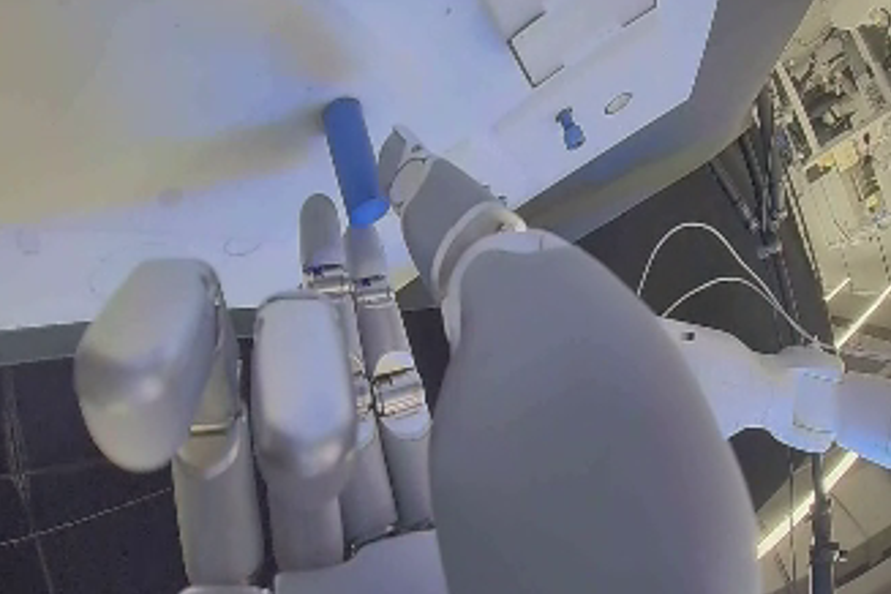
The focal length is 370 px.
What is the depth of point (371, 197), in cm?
12.2
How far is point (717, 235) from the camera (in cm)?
63.2
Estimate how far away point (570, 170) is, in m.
0.341
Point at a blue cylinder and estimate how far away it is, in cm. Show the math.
Location: (347, 134)
Endpoints: (338, 102), (371, 223)
Span in pixels = sqrt((371 - 338)**2 + (223 - 102)**2) = 125 px
Actual span ~ 4.3 cm
Distance = focal length * actual span / span in pixels = 370 * 4.3 / 125 = 12.7 cm
